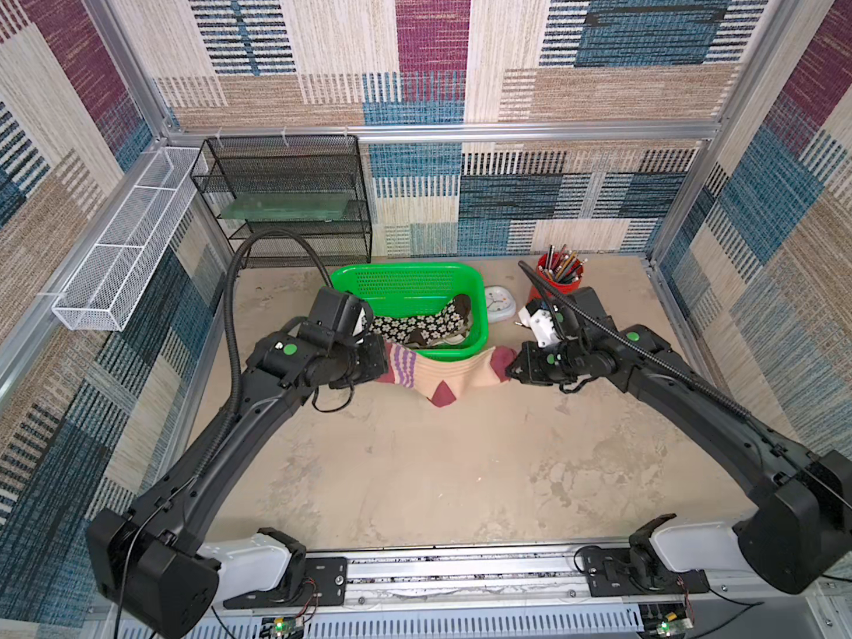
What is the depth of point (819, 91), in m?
0.737
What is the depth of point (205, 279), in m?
1.143
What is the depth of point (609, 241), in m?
1.240
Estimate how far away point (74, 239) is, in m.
0.718
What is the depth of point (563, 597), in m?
0.739
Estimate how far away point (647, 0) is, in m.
0.782
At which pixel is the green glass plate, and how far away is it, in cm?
(326, 206), 108.6 cm
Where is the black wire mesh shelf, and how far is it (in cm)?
(284, 197), 108.5 cm
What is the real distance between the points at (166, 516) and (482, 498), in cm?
58.8
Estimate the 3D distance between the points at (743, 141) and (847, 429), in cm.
57.8
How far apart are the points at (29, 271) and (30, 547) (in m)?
0.391
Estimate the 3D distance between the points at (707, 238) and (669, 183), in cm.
16.3
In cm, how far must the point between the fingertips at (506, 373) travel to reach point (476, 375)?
5.6
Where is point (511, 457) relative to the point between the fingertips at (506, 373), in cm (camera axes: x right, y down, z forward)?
2.4, 17.9, 7.8
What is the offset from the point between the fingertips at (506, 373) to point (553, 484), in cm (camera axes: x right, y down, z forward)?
10.0, 22.2, 5.2
